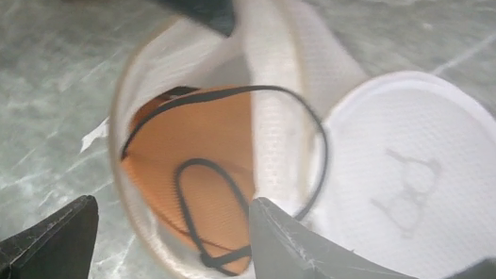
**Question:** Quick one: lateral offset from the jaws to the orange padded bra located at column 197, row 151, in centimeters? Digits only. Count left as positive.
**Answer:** -1.1

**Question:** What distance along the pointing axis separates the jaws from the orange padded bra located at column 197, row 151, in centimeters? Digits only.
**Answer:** 8.7

